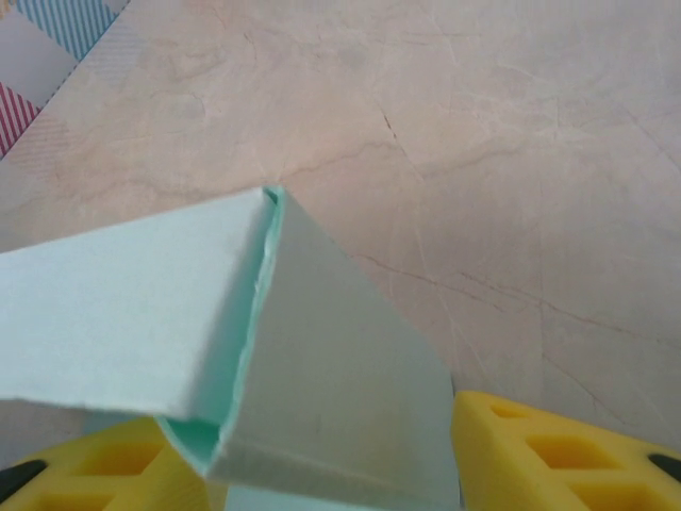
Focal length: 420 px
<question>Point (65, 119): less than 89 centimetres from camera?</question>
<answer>yes</answer>
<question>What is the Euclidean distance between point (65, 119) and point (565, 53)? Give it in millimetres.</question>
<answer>roughly 499 millimetres</answer>
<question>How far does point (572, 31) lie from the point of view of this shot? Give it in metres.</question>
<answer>roughly 0.179 metres</answer>
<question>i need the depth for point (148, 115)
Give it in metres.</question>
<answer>roughly 0.358 metres</answer>
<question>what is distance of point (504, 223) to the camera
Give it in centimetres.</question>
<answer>roughly 15.6 centimetres</answer>
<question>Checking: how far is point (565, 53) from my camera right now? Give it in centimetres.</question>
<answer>roughly 17.6 centimetres</answer>
